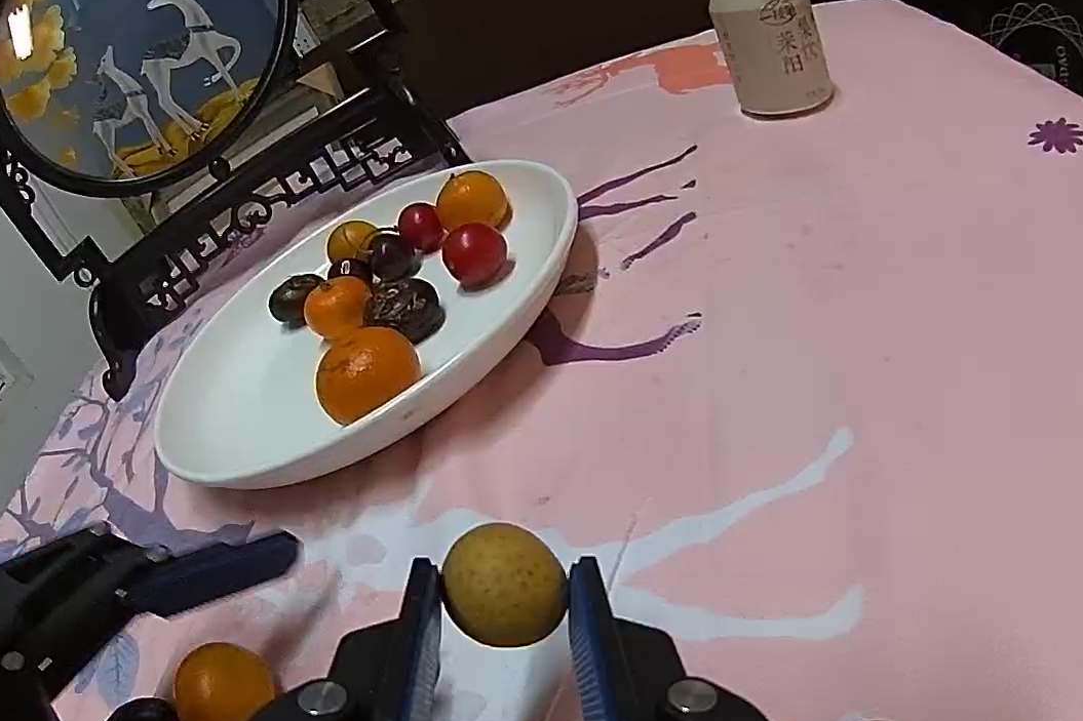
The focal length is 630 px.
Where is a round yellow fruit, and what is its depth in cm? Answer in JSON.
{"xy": [503, 579], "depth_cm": 11.8}
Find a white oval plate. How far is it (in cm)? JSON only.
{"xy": [240, 417], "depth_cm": 33.2}
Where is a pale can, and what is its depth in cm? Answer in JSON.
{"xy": [765, 24], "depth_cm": 28.9}
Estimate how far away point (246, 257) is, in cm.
57.0
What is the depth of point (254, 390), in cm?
35.2
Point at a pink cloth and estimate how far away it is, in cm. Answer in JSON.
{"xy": [914, 399], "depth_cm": 16.4}
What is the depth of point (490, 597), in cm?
11.8
